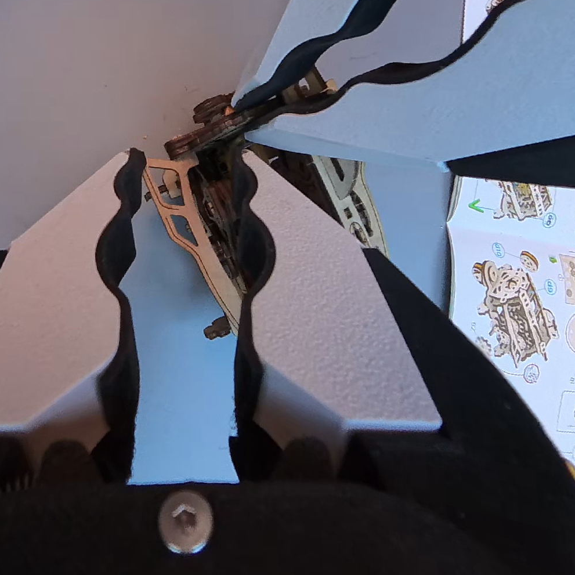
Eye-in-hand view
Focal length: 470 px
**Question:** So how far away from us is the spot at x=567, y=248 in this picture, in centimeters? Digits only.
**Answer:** 29.5

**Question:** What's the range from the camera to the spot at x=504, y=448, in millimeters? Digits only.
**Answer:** 73

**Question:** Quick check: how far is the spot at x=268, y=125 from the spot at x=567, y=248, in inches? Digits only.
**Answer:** 9.1

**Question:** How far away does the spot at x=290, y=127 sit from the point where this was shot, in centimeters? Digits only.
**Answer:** 12.0

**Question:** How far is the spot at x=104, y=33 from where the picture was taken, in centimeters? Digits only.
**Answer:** 17.4

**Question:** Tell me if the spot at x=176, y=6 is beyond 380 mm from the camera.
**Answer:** Nope.

